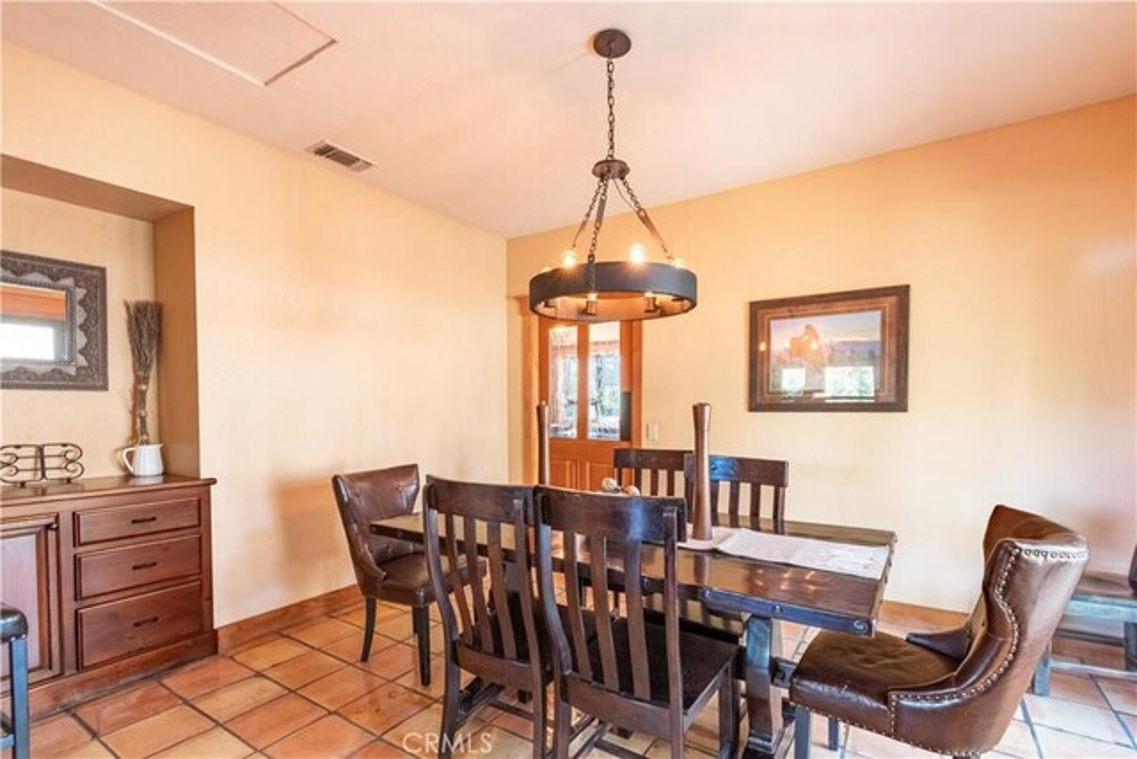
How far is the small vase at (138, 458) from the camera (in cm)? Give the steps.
Edges: (118, 460), (162, 460)
True size: about 23.8 cm
Size in pixels = 162 - 118 = 44 px
Focal length: about 530 px
Distance = focal length * true size / size in pixels = 530 * 23.8 / 44 = 286.7 cm
